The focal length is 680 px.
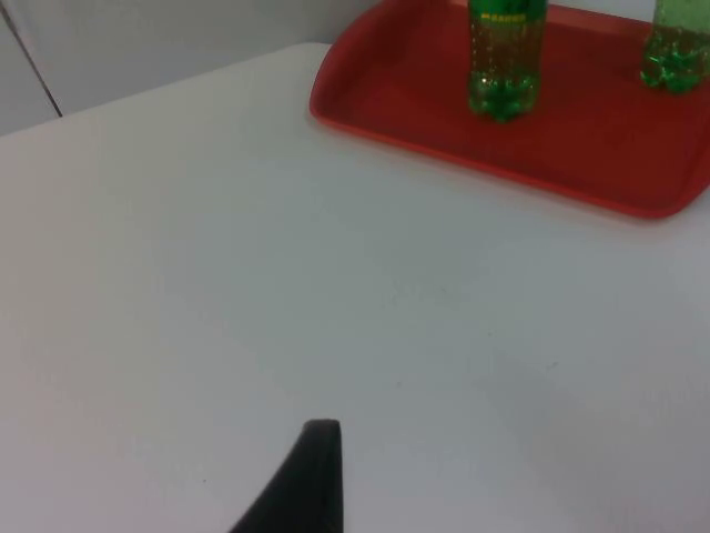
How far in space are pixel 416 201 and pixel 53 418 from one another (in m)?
0.32

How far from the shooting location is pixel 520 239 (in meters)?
0.53

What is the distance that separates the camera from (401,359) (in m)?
0.47

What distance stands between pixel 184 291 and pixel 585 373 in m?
0.30

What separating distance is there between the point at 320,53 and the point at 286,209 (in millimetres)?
238

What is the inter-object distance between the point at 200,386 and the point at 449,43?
0.45m

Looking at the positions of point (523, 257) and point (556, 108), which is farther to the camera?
point (556, 108)

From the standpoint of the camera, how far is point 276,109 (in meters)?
0.68

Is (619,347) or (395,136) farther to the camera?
(395,136)

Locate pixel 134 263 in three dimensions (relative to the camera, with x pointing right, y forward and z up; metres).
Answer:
(-0.184, 0.559, 0.012)

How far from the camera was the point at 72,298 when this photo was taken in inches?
21.32

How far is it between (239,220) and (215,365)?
0.479 feet

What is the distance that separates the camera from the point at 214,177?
61.9 cm

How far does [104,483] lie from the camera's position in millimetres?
435

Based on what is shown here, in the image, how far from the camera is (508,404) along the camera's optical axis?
0.44 m

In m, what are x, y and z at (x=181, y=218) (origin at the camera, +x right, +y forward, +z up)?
(-0.153, 0.588, 0.052)

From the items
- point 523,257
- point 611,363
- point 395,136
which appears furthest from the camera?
point 395,136

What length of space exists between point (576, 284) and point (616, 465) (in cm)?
13.9

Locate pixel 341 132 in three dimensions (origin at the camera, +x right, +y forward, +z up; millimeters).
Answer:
(-17, 639, 137)

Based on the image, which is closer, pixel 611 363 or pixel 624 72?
pixel 611 363

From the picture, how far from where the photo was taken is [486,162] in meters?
0.58

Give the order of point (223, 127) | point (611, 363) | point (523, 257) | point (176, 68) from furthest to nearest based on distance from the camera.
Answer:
point (176, 68) → point (223, 127) → point (523, 257) → point (611, 363)

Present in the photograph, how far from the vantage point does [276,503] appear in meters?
0.09
